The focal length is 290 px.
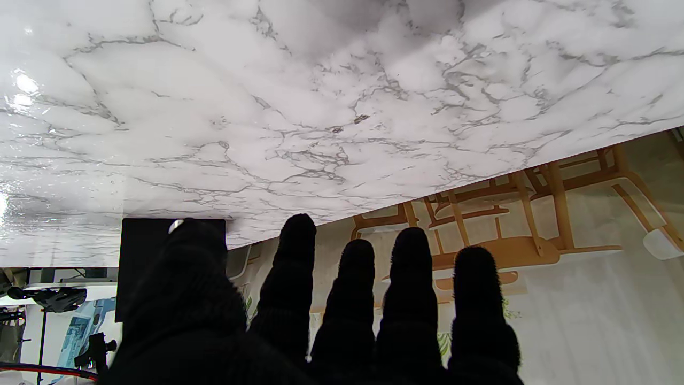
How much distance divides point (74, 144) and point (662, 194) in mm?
811

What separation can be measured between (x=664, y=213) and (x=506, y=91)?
50.3 centimetres

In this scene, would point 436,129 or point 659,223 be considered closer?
point 436,129

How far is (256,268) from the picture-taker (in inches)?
35.00

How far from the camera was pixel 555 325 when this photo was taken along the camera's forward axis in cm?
49.5

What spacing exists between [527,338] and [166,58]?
0.634m

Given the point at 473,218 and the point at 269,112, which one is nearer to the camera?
the point at 269,112

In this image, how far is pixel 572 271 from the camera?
511 mm

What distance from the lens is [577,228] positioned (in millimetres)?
527

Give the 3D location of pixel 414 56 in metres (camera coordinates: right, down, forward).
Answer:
(0.049, -0.092, 0.180)

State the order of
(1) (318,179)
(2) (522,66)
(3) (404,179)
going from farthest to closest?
1. (3) (404,179)
2. (1) (318,179)
3. (2) (522,66)

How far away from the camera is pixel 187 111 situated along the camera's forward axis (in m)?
0.208

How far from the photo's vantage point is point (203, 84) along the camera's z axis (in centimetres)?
18.4

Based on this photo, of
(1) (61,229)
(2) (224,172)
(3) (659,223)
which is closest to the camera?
(2) (224,172)

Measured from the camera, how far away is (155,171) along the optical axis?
295mm

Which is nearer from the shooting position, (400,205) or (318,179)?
(318,179)

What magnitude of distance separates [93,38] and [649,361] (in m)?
0.740

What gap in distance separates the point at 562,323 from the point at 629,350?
90mm

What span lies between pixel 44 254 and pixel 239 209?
0.502 metres

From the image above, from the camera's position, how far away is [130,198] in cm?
35.5

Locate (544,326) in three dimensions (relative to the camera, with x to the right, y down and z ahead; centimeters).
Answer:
(36.2, 21.1, 50.1)

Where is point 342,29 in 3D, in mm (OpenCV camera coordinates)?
(4, -93, 156)

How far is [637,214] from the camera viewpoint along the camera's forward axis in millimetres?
496
